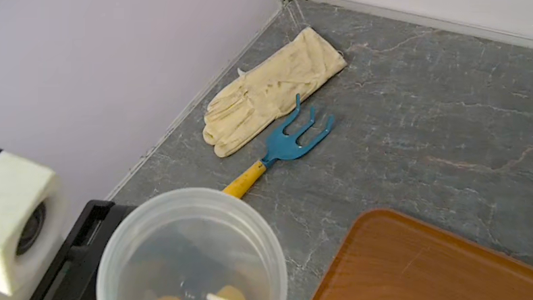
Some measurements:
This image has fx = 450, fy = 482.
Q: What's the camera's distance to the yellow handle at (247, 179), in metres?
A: Its depth is about 0.629 metres.
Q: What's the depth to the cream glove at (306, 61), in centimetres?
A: Roughly 73.5 centimetres from the viewpoint.
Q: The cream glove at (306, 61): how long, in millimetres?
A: Around 244 millimetres long.
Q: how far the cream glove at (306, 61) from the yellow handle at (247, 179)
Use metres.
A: About 0.218 metres, straight-line.
